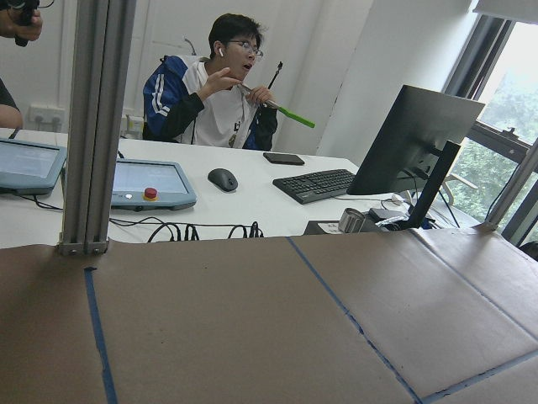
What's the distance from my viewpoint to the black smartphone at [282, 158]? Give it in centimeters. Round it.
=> 111 cm.
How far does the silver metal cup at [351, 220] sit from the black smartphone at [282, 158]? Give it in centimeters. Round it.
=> 35 cm.
